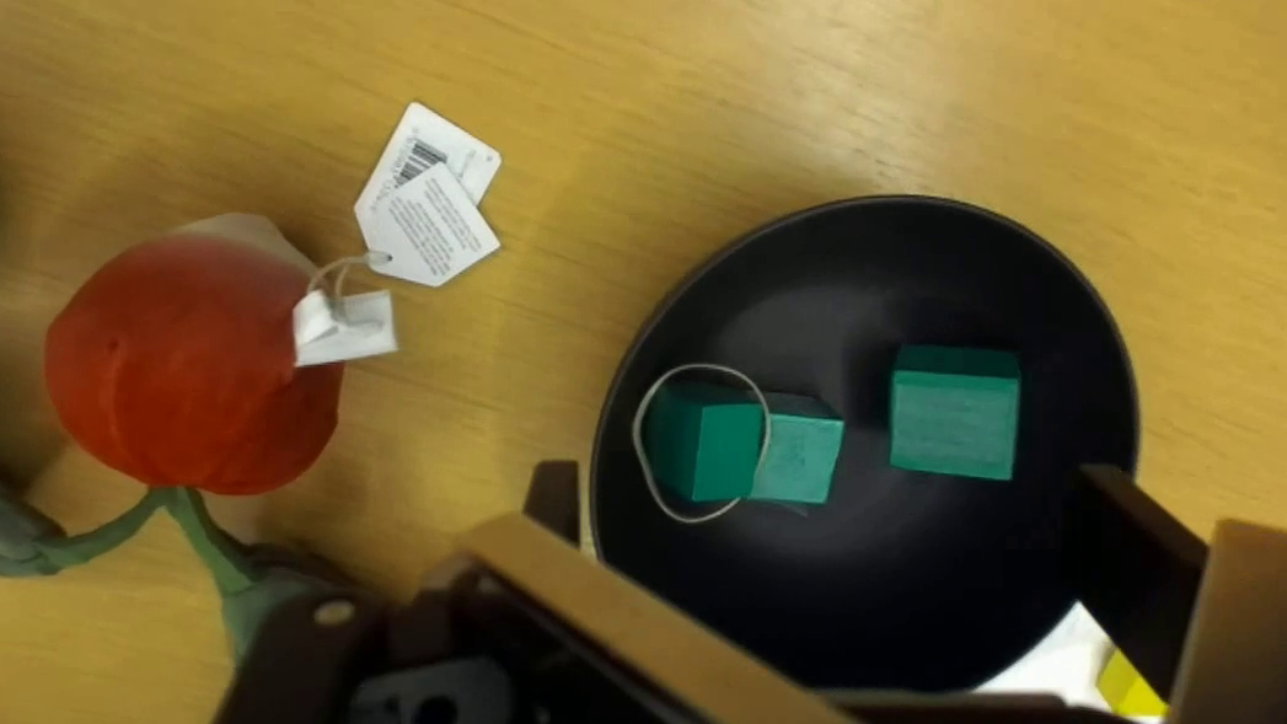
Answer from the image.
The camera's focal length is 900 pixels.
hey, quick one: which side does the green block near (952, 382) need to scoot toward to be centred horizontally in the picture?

left

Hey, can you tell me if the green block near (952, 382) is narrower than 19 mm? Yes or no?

No

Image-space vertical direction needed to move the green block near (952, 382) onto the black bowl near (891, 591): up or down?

down

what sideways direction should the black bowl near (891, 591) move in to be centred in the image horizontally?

left

